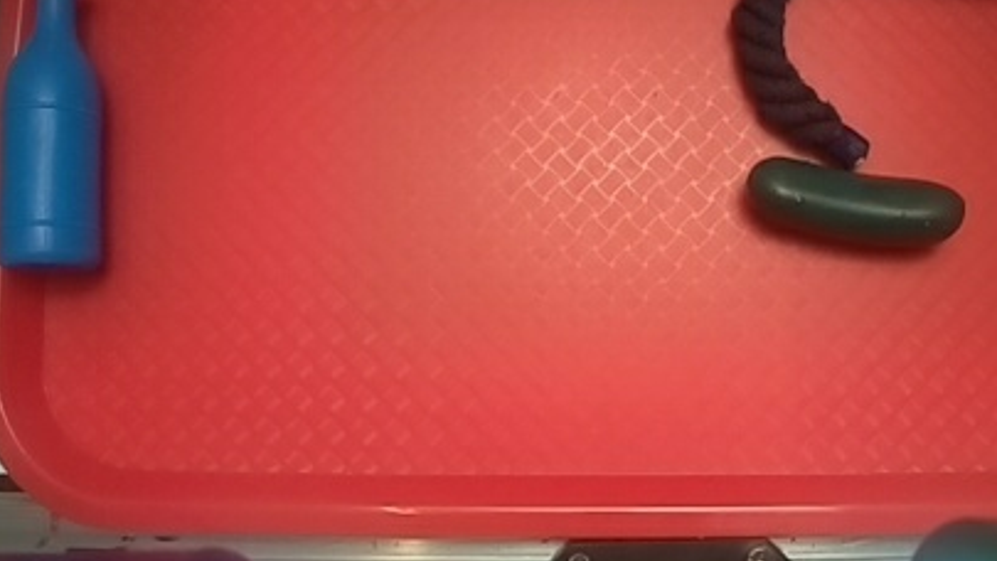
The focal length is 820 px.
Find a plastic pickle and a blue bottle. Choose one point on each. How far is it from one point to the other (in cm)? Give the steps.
Plastic pickle: pixel (855, 202), depth ~ 27.3 cm
Blue bottle: pixel (50, 151), depth ~ 27.7 cm
Gap across the image ~ 28.0 cm
Depth gap = 27.7 - 27.3 = 0.4 cm
Straight-line distance = sqrt(gap across the image**2 + depth gap**2) = sqrt(28.0**2 + 0.4**2) = 28.0 cm
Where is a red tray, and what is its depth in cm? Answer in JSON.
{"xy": [562, 365], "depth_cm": 28.9}
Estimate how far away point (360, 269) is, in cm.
29.4
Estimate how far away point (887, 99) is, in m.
0.294
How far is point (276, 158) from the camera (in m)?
0.298
